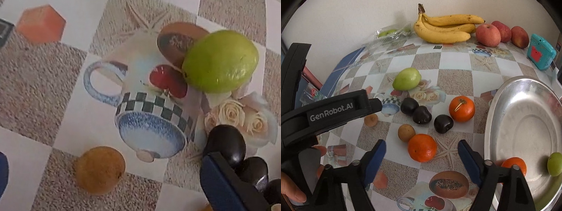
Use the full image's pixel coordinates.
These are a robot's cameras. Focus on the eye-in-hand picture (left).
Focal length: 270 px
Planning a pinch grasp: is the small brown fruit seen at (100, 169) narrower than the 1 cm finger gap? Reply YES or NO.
NO
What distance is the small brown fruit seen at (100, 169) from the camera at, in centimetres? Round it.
~13 cm
